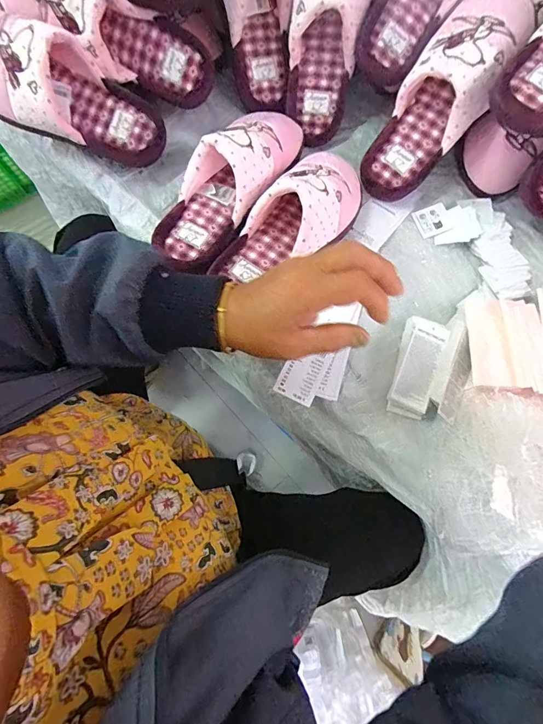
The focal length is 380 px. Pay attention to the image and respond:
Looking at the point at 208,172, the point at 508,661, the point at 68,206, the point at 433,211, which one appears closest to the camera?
the point at 508,661

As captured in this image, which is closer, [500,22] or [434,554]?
[500,22]

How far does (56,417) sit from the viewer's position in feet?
0.856

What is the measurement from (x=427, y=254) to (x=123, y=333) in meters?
0.371

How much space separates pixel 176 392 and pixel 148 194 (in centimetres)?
52.8

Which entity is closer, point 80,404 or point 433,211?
point 80,404

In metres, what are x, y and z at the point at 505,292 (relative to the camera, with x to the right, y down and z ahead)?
(0.272, -0.080, 0.445)

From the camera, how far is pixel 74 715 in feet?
0.524

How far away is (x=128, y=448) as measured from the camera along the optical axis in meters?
0.292

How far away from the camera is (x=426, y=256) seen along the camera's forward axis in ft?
1.561

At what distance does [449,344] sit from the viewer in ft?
1.362

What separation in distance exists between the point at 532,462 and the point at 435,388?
4.30 inches

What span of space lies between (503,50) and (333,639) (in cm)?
99.2

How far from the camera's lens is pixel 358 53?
1.522ft

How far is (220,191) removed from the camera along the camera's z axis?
45.4cm

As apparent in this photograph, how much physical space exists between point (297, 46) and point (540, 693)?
619 millimetres

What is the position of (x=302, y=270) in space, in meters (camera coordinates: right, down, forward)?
(0.023, -0.069, 0.290)

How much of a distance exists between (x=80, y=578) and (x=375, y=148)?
522 millimetres

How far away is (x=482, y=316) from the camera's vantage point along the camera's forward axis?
1.375ft

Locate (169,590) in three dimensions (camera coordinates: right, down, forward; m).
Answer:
(-0.063, 0.142, 0.239)

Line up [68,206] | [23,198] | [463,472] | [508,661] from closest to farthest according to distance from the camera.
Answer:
[508,661]
[463,472]
[68,206]
[23,198]

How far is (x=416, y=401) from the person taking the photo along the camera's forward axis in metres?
0.399

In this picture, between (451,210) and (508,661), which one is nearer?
(508,661)
